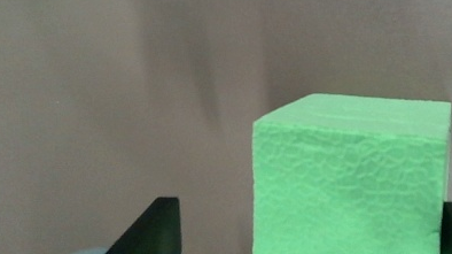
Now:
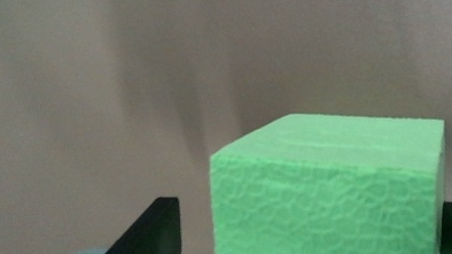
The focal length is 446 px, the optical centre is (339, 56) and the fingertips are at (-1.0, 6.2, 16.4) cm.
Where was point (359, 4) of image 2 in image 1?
out of view
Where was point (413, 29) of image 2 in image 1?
[416, 20]
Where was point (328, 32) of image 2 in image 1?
[341, 20]
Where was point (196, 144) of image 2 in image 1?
[220, 123]
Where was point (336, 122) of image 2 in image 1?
[356, 101]
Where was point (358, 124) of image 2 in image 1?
[375, 103]
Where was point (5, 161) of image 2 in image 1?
[39, 128]
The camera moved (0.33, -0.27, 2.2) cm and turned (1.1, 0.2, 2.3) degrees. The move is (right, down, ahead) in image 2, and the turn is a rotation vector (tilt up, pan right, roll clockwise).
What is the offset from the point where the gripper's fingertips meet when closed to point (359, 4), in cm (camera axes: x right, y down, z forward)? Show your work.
In image 1: out of view, so can't triangulate
Depth: about 16.6 cm
Right of the camera = (x - centre x) * depth / focal length = (359 - 339) * 16.6 / 446 = 0.7 cm
Down from the camera = (y - centre y) * depth / focal length = (4 - 56) * 16.6 / 446 = -1.9 cm
Offset = (right, down, depth) - fingertips = (0.7, -1.9, 16.6) - (-1.0, 6.2, 16.4) = (1.7, -8.1, 0.2) cm
Is that point where the fingertips would close? no
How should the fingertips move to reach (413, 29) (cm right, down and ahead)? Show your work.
In image 1: (416, 20)
Lens distortion: small
With the camera's turn undone = (416, 20) rotated by (-1.1, -0.2, -2.3) degrees = (413, 26)
Disparity in y = 26 - 29 = -3 px, too small to triangulate
Depth: about 16.2 cm
Right of the camera = (x - centre x) * depth / focal length = (413 - 339) * 16.2 / 446 = 2.7 cm
Down from the camera = (y - centre y) * depth / focal length = (29 - 56) * 16.2 / 446 = -1.0 cm
Offset = (right, down, depth) - fingertips = (2.7, -1.0, 16.2) - (-1.0, 6.2, 16.4) = (3.7, -7.2, -0.2) cm
Is that point where the fingertips would close? no
